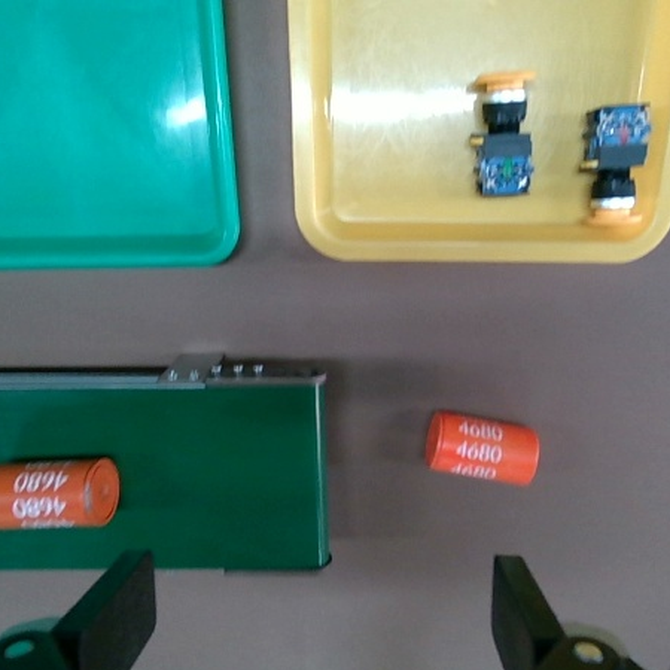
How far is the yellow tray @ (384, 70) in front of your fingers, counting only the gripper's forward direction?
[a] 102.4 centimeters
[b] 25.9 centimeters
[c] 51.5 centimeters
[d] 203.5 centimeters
b

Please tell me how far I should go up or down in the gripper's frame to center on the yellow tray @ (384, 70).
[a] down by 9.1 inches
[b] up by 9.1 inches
b

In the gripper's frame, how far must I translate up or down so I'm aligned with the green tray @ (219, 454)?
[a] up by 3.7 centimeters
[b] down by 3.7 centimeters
b

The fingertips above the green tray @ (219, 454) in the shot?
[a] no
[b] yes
a

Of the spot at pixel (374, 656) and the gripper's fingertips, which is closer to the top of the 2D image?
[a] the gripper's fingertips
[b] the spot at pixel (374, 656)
a

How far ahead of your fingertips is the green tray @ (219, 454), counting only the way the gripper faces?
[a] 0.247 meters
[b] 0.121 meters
a

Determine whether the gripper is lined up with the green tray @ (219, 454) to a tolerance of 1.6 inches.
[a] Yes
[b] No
b

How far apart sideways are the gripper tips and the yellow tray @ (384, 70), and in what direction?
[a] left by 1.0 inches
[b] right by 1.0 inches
b

